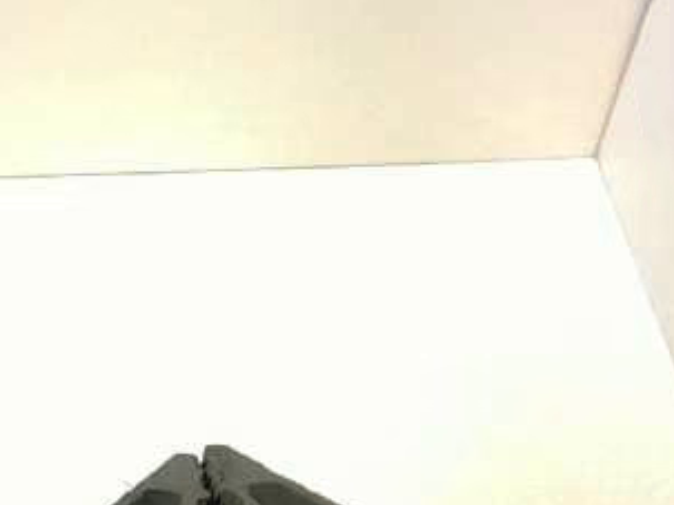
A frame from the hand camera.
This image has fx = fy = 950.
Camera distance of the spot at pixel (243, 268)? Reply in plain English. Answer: In camera coordinates, the spot at pixel (243, 268) has a depth of 59.9 cm.
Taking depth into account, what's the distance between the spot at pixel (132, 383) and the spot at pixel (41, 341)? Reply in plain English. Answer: Measured in 3D, the distance from the spot at pixel (132, 383) to the spot at pixel (41, 341) is 6.5 cm.
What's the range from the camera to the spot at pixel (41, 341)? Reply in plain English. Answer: The spot at pixel (41, 341) is at a depth of 54.6 cm.
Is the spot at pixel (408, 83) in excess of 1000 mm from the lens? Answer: no
